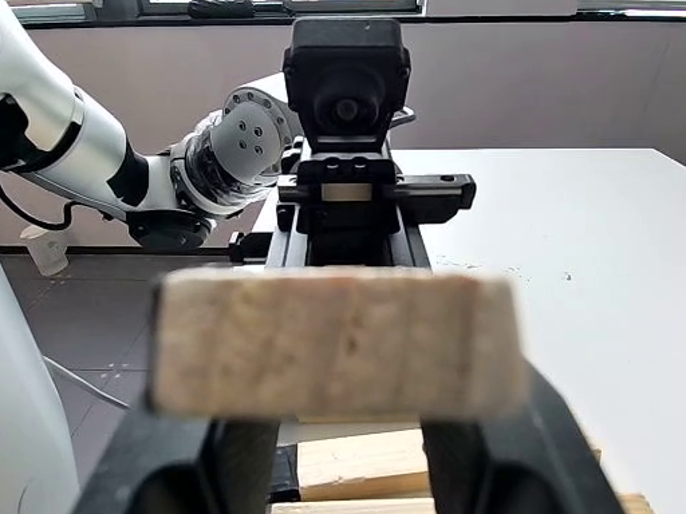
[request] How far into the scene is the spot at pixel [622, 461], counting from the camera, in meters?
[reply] ~0.283 meters
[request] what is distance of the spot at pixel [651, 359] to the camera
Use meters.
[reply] ~0.356 meters
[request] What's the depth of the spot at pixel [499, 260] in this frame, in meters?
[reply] ~0.493 meters
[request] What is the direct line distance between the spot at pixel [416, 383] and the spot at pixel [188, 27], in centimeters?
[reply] ~143.5 centimeters
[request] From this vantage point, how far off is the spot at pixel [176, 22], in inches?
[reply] ~48.6 inches
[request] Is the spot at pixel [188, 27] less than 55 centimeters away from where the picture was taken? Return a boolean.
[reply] false
